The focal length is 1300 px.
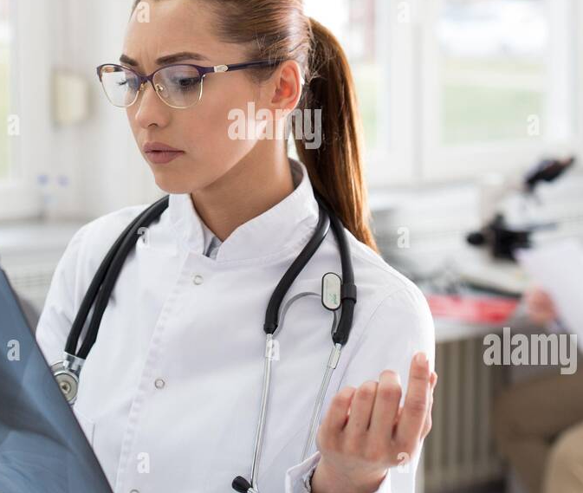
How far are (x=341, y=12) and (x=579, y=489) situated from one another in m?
1.54

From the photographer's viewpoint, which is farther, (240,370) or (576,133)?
(576,133)

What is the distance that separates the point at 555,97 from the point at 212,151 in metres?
3.28

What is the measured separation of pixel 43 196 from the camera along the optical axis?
136 inches

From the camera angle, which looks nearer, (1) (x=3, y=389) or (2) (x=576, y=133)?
(1) (x=3, y=389)

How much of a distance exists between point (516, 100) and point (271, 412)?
10.3 feet

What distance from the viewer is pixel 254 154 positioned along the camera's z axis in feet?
4.60

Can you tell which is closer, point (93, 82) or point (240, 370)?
point (240, 370)

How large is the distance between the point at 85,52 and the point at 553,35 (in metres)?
1.73

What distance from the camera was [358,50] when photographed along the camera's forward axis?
3.93m

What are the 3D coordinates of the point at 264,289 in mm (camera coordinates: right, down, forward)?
(-28, 46, 1384)

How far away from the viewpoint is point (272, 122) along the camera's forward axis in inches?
54.0

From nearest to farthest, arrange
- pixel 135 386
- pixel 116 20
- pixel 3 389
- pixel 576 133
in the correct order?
1. pixel 3 389
2. pixel 135 386
3. pixel 116 20
4. pixel 576 133

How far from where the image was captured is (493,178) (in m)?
3.78

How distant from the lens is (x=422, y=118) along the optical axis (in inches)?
159

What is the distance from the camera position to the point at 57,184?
3.45 m

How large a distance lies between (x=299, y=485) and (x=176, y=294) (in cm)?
27

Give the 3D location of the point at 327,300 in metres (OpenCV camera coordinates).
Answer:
(0.04, 0.05, 1.33)

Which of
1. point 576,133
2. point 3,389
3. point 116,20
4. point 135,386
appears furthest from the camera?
point 576,133

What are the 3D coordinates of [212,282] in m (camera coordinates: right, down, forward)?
(-0.08, 0.04, 1.40)

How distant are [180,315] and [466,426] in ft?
8.87

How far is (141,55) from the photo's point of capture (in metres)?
1.28

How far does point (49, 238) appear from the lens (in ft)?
10.6
